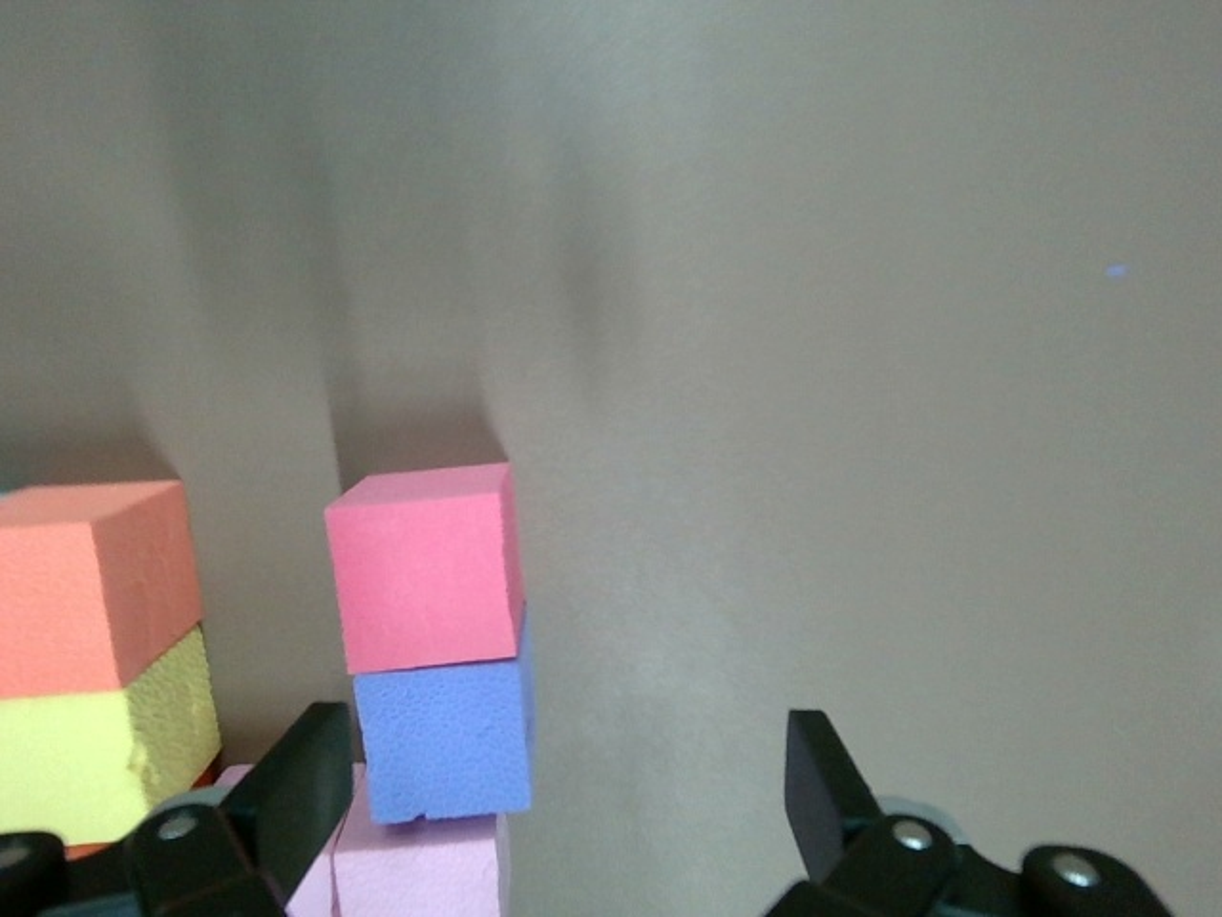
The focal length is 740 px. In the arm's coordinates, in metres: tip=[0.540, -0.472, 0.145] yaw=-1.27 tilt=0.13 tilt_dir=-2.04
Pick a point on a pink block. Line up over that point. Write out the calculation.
Pink block: pixel (422, 539)
Spot straight below the gripper: (558, 548)
Gap right in the picture ~ -0.045 m
Gap up in the picture ~ 0.023 m
Picture right, in the arm's axes = (cos(yaw), sin(yaw)) = (cos(-1.27), sin(-1.27)) = (0.296, -0.955)
Picture up, in the arm's axes = (-sin(yaw), cos(yaw)) = (0.955, 0.296)
Move = gap right * picture right + gap up * picture up = -0.045 * (0.296, -0.955) + 0.023 * (0.955, 0.296) = (0.009, 0.050) m
New position = tip + move = (0.540, -0.472) + (0.009, 0.050) = (0.549, -0.422) m
Distance to move = sqrt(0.009**2 + 0.050**2) = 0.051 m
Already lined up (within 0.02 m)? 0.051 >= 0.02, so no
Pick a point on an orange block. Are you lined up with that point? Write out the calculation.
Orange block: pixel (100, 581)
Spot straight below the gripper: (558, 548)
Gap right in the picture ~ -0.151 m
Gap up in the picture ~ 0.013 m, ignoring height (the point only appears below the landing spot because of the viewpoint)
Picture right, in the arm's axes = (cos(yaw), sin(yaw)) = (cos(-1.27), sin(-1.27)) = (0.296, -0.955)
Picture up, in the arm's axes = (-sin(yaw), cos(yaw)) = (0.955, 0.296)
Move = gap right * picture right + gap up * picture up = -0.151 * (0.296, -0.955) + 0.013 * (0.955, 0.296) = (-0.032, 0.148) m
New position = tip + move = (0.540, -0.472) + (-0.032, 0.148) = (0.508, -0.324) m
Distance to move = sqrt((-0.032)**2 + 0.148**2) = 0.151 m
Lined up (within 0.02 m)? 0.151 >= 0.02, so no
